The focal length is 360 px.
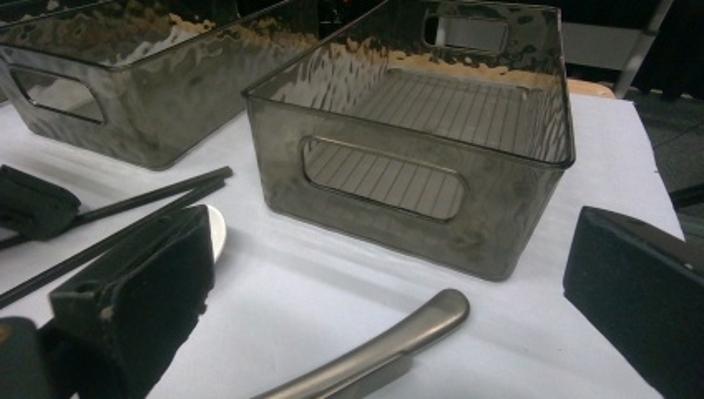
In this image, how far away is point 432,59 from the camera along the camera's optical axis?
39.3 cm

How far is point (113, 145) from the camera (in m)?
0.259

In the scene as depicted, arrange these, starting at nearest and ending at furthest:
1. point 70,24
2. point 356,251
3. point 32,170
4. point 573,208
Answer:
point 356,251 → point 573,208 → point 32,170 → point 70,24

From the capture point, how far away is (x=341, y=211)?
0.662ft

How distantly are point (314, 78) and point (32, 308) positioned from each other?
203 millimetres

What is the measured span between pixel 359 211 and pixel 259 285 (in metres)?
0.064

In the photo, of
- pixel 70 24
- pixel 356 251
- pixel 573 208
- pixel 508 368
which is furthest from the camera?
pixel 70 24

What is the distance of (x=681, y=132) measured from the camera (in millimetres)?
1549

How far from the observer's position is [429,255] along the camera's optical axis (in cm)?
19.4

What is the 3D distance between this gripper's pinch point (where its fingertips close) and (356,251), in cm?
9.4

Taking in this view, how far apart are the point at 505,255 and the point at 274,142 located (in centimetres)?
12.9

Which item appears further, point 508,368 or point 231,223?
point 231,223

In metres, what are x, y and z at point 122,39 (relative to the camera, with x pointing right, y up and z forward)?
(-0.227, 0.158, 0.355)

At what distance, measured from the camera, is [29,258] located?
7.83 inches

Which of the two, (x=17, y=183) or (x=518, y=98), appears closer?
(x=17, y=183)

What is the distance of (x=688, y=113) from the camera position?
1.665 m

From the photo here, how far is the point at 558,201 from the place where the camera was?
23.7 cm

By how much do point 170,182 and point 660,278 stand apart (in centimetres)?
26.3

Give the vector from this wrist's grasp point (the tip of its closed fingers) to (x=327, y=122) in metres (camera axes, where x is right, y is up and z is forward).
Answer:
(-0.020, 0.042, 0.055)

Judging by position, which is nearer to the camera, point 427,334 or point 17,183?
point 427,334

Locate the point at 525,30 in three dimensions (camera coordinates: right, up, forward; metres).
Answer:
(0.165, 0.159, 0.339)

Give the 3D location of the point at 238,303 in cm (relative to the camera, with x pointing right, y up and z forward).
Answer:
(-5.6, -5.2, 17.8)

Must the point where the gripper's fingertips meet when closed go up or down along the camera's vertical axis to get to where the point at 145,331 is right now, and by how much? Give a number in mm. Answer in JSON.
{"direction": "down", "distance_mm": 16}

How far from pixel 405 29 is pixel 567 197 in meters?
0.243

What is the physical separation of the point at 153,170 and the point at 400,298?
0.652 ft

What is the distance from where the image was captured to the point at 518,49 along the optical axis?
35.2 cm

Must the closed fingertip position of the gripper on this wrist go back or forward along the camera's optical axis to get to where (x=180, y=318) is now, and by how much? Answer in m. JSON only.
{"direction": "back", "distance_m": 0.039}
